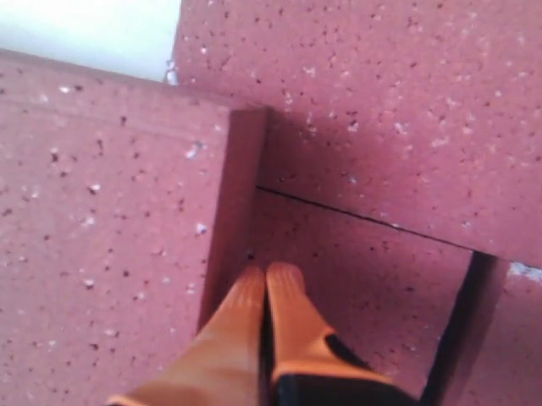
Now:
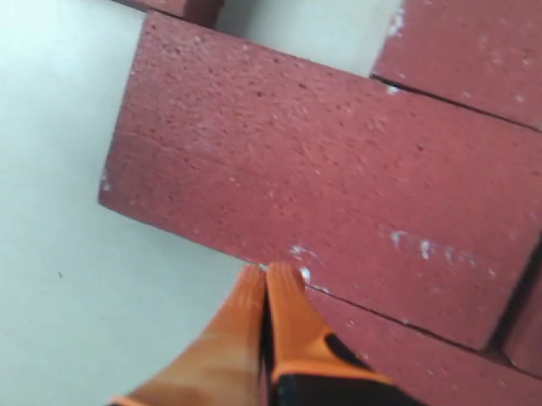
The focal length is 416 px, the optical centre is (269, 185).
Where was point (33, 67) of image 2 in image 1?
out of view
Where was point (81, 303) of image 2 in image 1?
out of view
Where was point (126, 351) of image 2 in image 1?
out of view
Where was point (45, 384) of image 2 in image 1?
out of view
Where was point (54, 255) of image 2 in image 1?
out of view
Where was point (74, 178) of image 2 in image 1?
out of view
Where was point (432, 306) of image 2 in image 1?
out of view
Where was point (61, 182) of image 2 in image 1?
out of view
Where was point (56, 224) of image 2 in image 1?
out of view
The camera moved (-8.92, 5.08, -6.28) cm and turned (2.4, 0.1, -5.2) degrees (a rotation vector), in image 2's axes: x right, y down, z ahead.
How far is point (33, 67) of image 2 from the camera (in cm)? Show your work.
Same point in image 1: out of view, so can't triangulate
Estimated depth ≈ 29.8 cm
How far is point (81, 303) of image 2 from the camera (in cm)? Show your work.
Same point in image 1: out of view, so can't triangulate
Estimated depth ≈ 32.2 cm
